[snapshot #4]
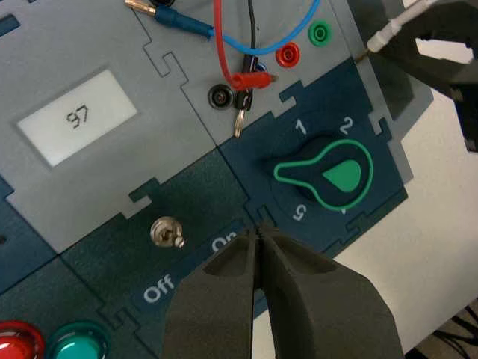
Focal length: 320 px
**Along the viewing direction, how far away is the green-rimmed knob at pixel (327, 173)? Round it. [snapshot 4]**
around 7 inches

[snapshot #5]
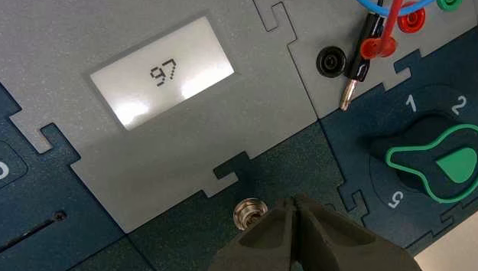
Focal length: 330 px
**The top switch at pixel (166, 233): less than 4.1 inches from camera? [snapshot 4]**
no

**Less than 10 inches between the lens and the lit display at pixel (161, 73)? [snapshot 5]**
yes

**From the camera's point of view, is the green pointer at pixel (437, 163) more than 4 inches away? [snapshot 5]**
yes

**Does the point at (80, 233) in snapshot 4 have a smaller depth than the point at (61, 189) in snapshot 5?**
no

